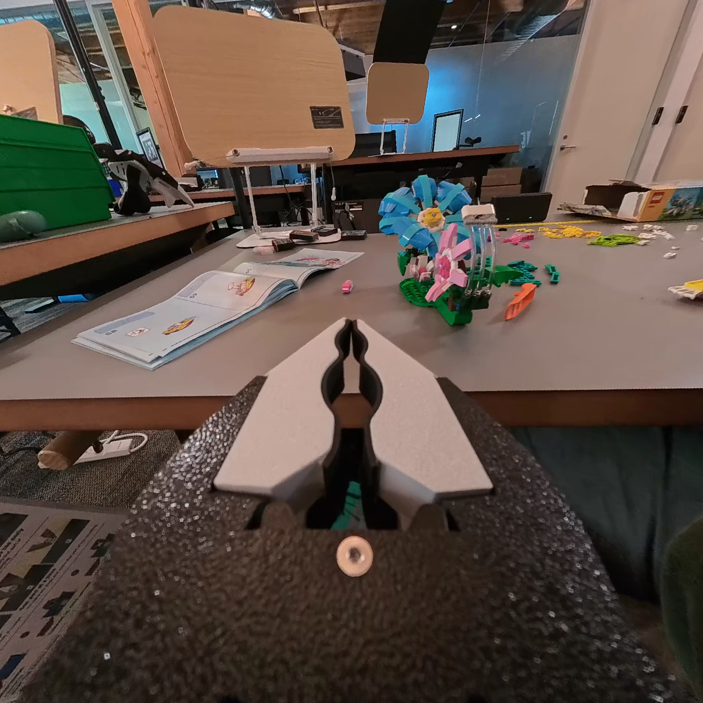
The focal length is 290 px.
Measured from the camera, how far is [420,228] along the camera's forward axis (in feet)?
0.945

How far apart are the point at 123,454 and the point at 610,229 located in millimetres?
1599

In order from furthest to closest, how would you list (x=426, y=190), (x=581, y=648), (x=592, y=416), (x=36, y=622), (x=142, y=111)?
(x=142, y=111) → (x=36, y=622) → (x=426, y=190) → (x=592, y=416) → (x=581, y=648)

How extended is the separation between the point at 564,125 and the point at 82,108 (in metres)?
5.569

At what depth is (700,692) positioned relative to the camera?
5.56 inches

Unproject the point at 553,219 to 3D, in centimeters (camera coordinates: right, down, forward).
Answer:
(47.7, -31.1, 69.8)

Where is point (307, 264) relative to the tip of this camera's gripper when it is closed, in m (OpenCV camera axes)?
(-0.070, -0.124, 0.317)

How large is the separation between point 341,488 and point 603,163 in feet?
16.536

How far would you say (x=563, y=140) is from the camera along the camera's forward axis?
11.240ft

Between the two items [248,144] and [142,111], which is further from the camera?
[142,111]

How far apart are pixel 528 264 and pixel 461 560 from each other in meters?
0.433

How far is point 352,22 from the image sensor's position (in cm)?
323.1

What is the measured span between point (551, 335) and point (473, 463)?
223 millimetres

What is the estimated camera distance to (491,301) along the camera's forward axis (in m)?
0.308

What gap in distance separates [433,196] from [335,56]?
1.724 ft

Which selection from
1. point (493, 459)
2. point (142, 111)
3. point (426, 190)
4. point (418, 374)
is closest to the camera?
point (493, 459)

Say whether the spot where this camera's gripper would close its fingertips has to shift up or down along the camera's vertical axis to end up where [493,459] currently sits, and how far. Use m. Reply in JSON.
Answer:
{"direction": "down", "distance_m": 0.041}

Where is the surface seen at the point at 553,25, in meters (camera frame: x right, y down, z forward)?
(2.043, -3.299, 2.985)

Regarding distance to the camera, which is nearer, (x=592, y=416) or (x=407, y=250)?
(x=592, y=416)

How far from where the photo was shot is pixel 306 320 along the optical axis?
0.967ft

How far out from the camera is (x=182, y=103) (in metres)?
0.508

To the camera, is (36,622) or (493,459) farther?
(36,622)

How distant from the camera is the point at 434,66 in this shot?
10.488 ft

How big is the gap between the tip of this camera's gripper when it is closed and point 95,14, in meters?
5.046

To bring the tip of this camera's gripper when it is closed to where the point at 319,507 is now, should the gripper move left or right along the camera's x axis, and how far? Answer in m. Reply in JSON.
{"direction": "left", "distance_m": 0.024}

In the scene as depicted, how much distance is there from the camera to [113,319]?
0.325m

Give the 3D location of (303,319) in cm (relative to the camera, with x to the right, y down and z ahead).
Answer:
(-4.8, -3.3, 29.8)
